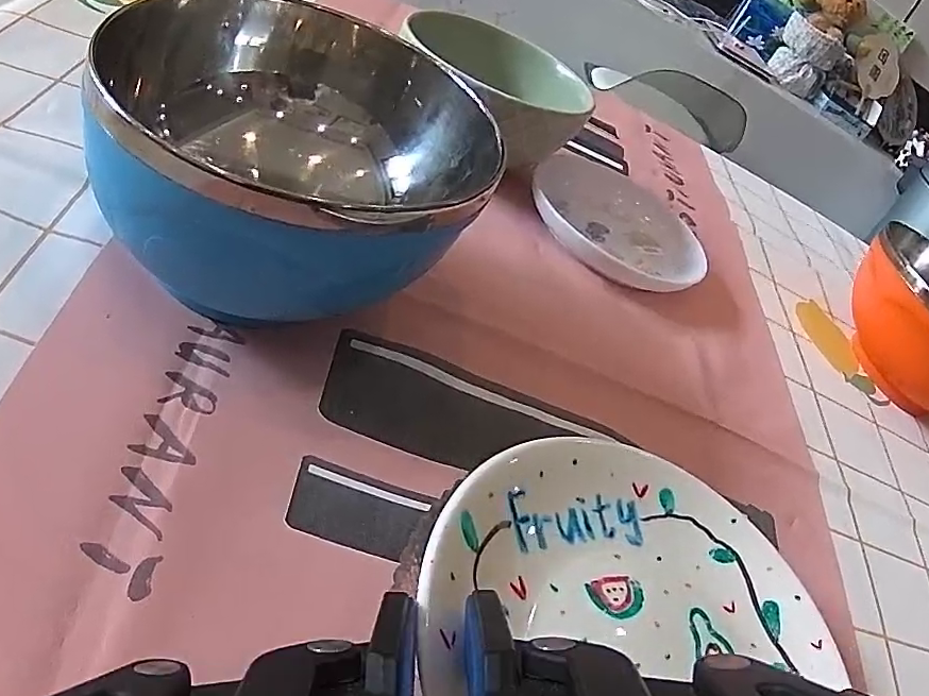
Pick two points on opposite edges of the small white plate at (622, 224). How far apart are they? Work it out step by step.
Real size ≈ 9.5 cm
Opposite edges: (532, 179), (704, 277)
Apparent size = √((704 − 532)² + (277 − 179)²) = 198 px
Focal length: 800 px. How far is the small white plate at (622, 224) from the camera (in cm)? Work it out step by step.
Distance = focal length × real size ÷ apparent size = 800 × 9.5 ÷ 198 = 38.4 cm
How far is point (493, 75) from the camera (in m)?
0.375
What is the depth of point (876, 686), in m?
0.246
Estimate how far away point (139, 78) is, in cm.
20.7
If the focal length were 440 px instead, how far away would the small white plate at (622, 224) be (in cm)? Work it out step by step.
Distance = focal length × real size ÷ apparent size = 440 × 9.5 ÷ 198 = 21.1 cm
